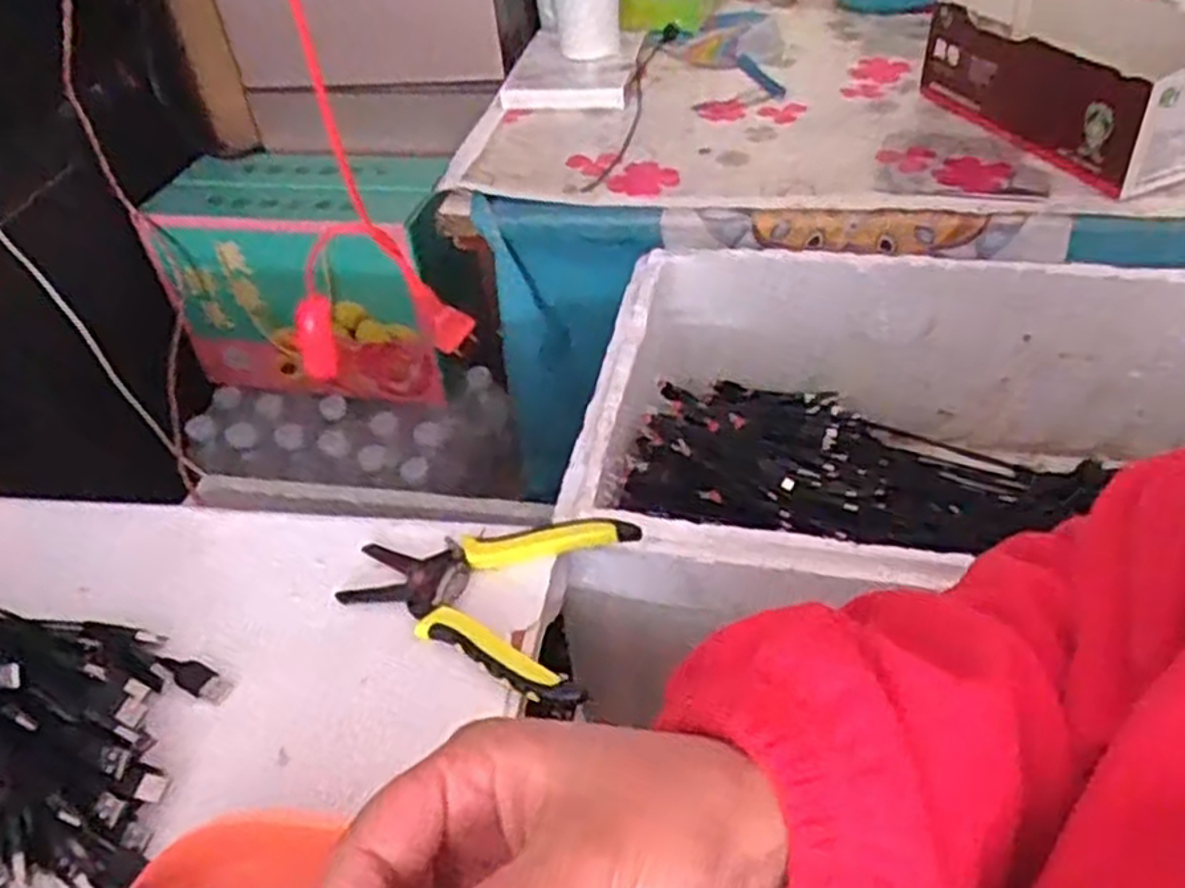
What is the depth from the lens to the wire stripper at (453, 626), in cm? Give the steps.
Edge pixels: (336, 598), (641, 529)
Real size across the line of sight ~ 17.4 cm
Apparent size = sqrt((641 - 336)**2 + (598 - 529)**2) = 313 px
Focal length ~ 950 px
Distance from the camera = focal length * real size / apparent size = 950 * 17.4 / 313 = 52.8 cm
